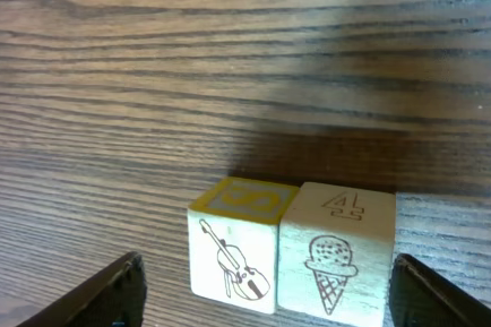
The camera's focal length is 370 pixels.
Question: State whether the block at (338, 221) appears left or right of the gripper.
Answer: right

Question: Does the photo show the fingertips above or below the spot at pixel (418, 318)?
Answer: above

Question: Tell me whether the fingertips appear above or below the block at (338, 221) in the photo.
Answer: below

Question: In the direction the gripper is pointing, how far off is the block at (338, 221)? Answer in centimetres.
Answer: 1.1

